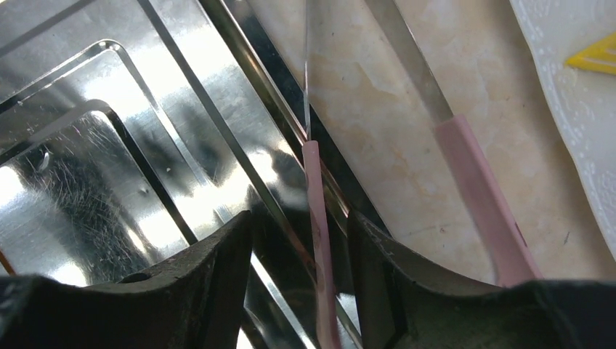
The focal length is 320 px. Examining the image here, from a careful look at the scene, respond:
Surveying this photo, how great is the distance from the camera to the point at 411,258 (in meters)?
0.092

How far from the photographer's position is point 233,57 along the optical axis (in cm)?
15.7

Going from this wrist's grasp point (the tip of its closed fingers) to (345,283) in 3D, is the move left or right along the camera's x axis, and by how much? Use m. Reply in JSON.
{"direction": "right", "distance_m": 0.023}

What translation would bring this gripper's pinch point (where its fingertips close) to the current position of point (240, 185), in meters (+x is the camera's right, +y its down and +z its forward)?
(-0.030, -0.016, 0.009)

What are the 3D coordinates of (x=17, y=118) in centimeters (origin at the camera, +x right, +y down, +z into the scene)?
(-14.5, -2.9, 15.4)

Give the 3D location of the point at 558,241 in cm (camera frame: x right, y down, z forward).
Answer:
(13.3, 3.4, 16.5)

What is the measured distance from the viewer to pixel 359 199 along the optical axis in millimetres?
158

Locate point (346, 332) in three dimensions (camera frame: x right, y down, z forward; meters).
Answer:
(0.020, 0.080, 0.161)

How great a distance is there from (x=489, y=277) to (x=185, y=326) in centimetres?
15.9

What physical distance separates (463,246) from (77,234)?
198 millimetres

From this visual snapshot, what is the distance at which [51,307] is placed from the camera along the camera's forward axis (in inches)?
1.34

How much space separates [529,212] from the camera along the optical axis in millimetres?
164

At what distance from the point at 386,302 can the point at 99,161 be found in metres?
0.151

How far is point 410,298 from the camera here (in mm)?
63

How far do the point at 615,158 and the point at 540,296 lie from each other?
0.184m

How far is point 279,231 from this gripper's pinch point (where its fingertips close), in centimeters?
1.7

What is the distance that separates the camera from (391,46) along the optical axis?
0.160 meters

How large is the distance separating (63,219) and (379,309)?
16.0cm

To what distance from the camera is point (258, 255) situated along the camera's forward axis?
15.9 centimetres

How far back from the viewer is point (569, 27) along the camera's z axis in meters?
0.156

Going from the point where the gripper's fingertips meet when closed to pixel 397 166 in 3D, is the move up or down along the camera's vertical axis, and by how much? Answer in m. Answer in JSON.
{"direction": "up", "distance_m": 0.026}

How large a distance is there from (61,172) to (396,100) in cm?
17.3
